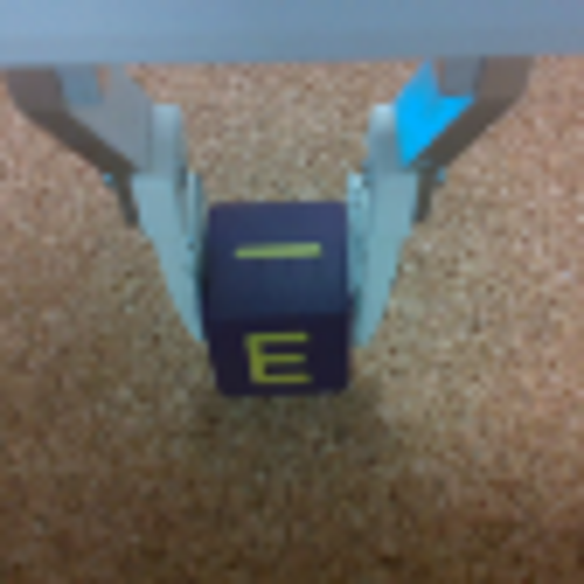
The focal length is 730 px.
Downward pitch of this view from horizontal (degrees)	56 degrees
